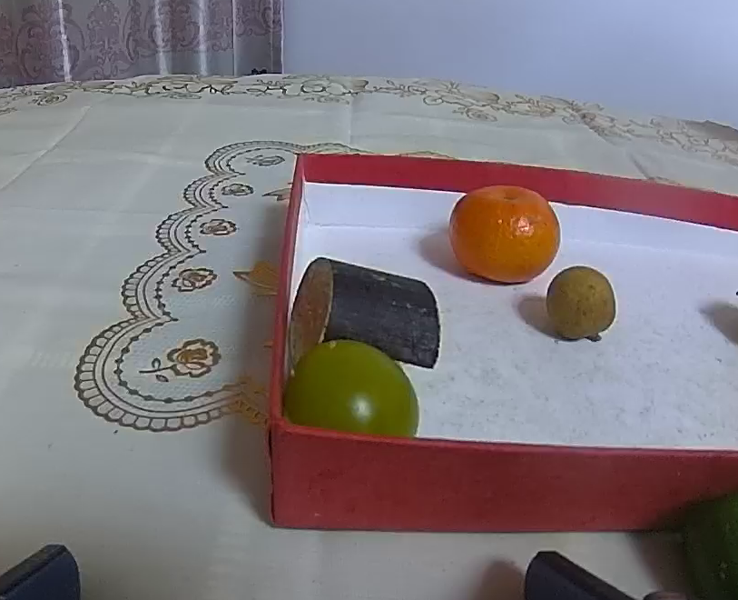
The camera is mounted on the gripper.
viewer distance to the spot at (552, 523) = 16.2 centimetres.
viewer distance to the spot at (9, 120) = 48.4 centimetres.
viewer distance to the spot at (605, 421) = 20.9 centimetres.
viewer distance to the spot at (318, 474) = 15.1 centimetres.
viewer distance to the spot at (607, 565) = 15.8 centimetres.
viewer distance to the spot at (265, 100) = 52.5 centimetres.
